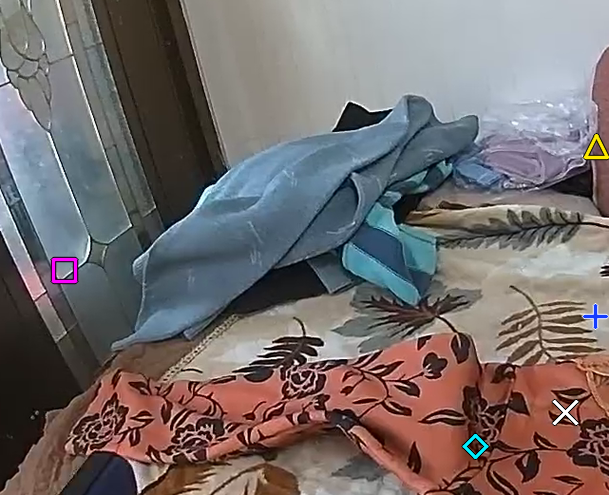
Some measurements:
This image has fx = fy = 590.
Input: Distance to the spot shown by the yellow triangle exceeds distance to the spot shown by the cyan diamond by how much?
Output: 0.330m
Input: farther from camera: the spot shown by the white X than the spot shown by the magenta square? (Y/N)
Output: N
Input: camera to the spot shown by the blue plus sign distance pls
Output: 0.556m
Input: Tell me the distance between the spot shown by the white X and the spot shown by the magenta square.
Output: 0.891m
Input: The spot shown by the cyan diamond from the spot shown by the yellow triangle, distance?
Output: 0.533m
